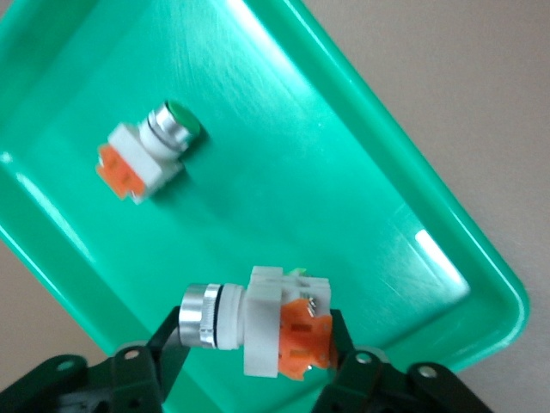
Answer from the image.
depth of the green cap:
20.0cm
point 242,338 camera depth:
13.7cm
pixel of the green tray:
404,215
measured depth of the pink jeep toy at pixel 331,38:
no pink jeep toy visible
